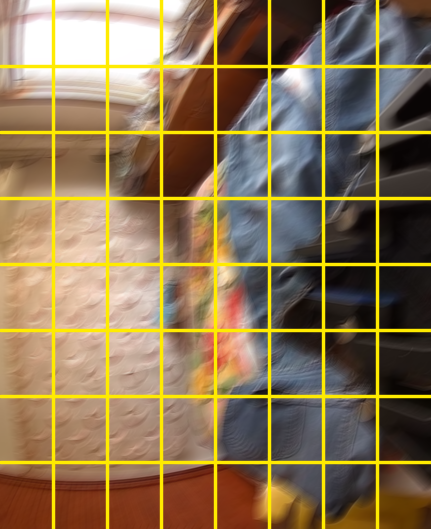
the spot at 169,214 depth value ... 7.5ft
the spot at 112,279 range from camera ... 6.4ft
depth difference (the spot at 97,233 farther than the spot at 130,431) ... 1.1ft
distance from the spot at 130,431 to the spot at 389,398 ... 7.1ft
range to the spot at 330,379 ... 0.8ft
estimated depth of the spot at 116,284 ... 6.4ft
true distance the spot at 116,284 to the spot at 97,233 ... 1.5ft
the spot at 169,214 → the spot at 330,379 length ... 7.2ft
